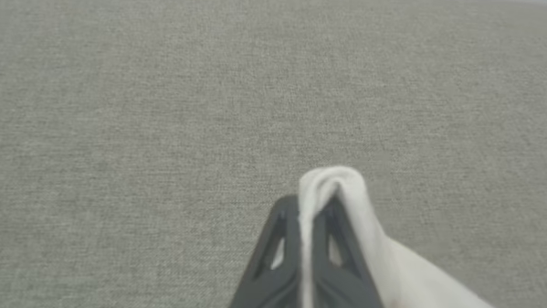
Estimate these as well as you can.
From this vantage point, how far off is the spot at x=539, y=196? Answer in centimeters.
20 cm
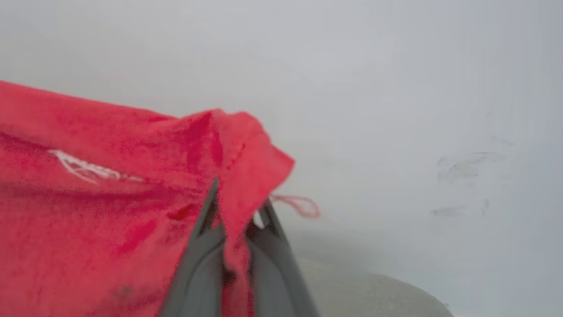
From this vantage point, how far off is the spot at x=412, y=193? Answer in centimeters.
56 cm
